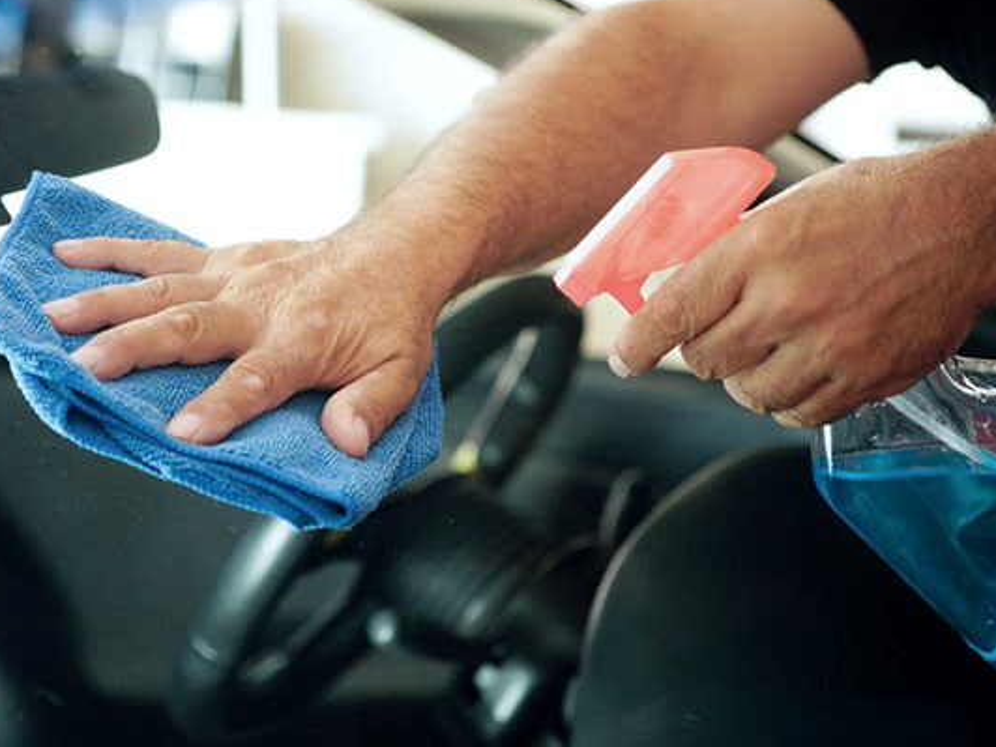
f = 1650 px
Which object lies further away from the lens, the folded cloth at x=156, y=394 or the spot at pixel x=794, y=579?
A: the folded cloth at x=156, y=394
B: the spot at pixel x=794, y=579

B

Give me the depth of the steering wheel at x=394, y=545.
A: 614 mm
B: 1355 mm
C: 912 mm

C

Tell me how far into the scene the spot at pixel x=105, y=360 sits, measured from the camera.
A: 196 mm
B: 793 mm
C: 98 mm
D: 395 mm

B

